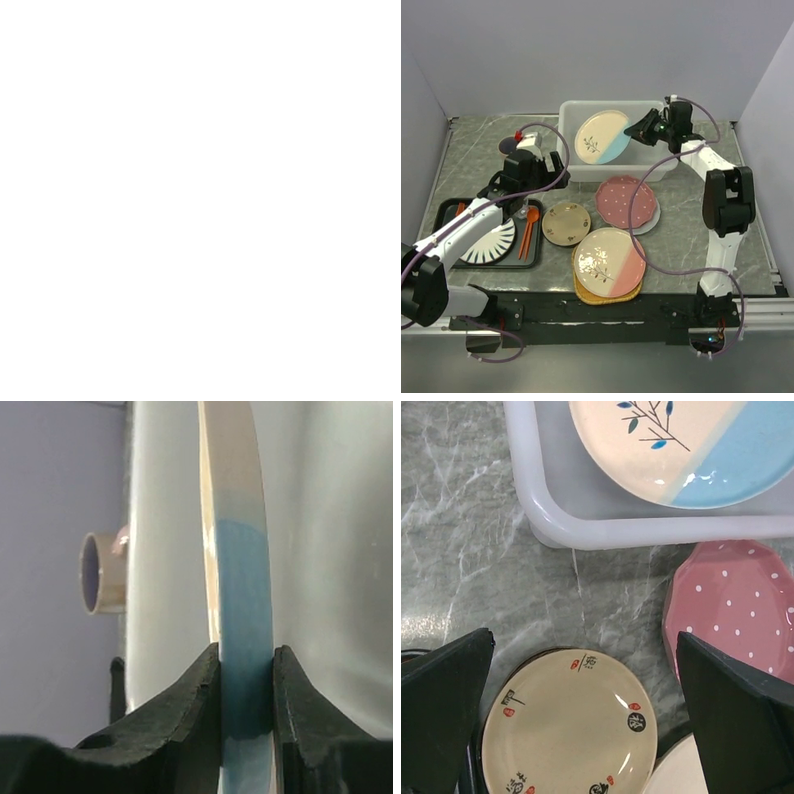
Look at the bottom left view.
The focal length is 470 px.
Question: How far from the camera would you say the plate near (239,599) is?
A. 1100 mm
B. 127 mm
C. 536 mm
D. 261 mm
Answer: B

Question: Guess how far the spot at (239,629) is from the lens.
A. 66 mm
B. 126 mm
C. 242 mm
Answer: B

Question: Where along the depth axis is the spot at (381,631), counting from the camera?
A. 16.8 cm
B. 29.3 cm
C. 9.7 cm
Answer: B

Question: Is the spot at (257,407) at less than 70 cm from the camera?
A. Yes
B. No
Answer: A

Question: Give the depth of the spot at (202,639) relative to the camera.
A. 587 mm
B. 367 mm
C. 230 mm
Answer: B

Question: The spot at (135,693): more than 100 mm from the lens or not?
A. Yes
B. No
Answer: A

